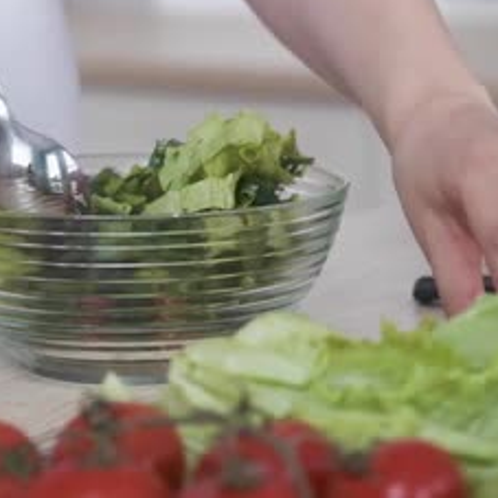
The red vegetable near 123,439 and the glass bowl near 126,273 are 0.9 ft apart.
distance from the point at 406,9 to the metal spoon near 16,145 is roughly 0.7 ft
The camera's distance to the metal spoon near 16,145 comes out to 5.2 ft.
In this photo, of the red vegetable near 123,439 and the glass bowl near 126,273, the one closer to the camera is the red vegetable.
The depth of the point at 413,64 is 5.3 ft.
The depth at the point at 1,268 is 4.9 ft.
